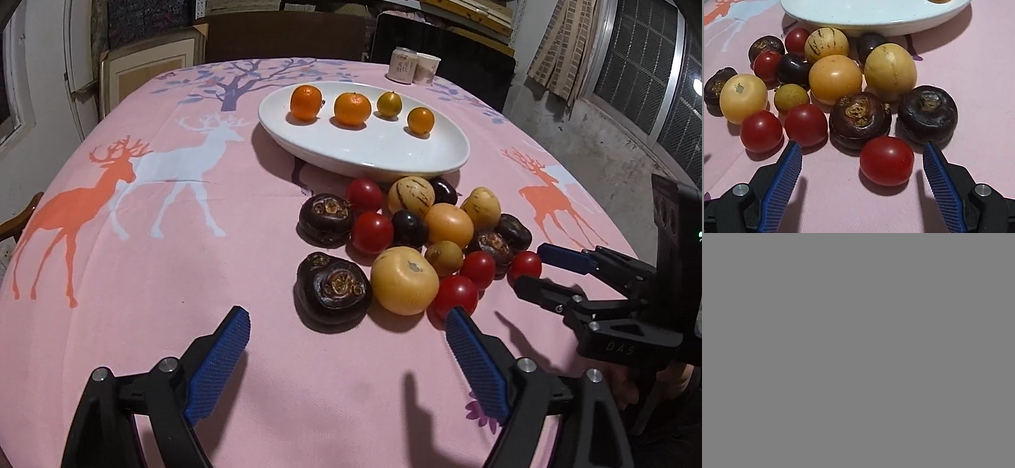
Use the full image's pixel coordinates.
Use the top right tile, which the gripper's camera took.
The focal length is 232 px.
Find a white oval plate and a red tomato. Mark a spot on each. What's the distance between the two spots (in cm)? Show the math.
White oval plate: pixel (824, 9), depth ≈ 29.1 cm
Red tomato: pixel (886, 162), depth ≈ 11.9 cm
Gap across the image ≈ 15.6 cm
Depth gap = 29.1 - 11.9 = 17.2 cm
Total distance = sqrt(gap across the image^2 + depth gap^2) = sqrt(15.6^2 + 17.2^2) = 23.2 cm
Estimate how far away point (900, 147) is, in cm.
12.4
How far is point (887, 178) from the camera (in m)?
0.119
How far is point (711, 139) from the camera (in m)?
0.165
